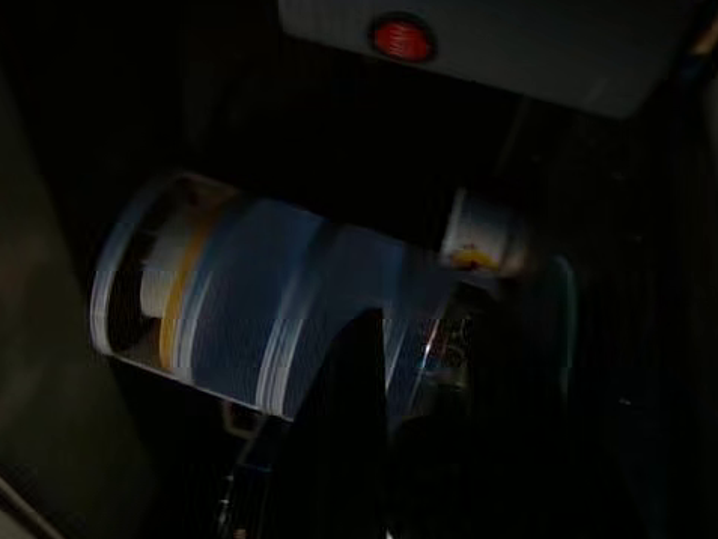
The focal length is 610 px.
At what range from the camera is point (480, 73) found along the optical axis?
39.4 centimetres

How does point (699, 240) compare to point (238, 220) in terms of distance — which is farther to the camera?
point (238, 220)

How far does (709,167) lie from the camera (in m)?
0.32

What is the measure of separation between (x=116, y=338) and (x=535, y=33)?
505 millimetres

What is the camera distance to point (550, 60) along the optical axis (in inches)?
14.50

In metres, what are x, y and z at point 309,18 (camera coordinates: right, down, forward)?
(-0.033, -0.166, 0.391)

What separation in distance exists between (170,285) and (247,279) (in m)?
0.08

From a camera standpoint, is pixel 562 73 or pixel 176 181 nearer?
pixel 562 73

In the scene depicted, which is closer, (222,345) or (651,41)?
(651,41)

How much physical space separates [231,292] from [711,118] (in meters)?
0.43

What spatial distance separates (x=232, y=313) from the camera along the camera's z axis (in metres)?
0.60

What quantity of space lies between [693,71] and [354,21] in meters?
0.22

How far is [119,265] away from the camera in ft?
1.97

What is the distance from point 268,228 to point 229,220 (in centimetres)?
4.1

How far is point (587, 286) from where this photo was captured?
371mm

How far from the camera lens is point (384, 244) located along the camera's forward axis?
0.65m

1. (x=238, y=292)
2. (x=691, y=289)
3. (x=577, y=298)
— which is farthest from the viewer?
(x=238, y=292)

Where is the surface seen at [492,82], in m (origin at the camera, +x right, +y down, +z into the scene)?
(0.091, -0.128, 0.403)

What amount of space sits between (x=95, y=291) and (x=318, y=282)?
0.22 m

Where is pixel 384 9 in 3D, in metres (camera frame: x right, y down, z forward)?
(0.016, -0.163, 0.370)

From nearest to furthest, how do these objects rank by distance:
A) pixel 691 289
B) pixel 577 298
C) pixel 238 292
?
1. pixel 691 289
2. pixel 577 298
3. pixel 238 292

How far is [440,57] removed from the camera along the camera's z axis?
388mm

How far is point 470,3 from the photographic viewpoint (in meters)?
0.36
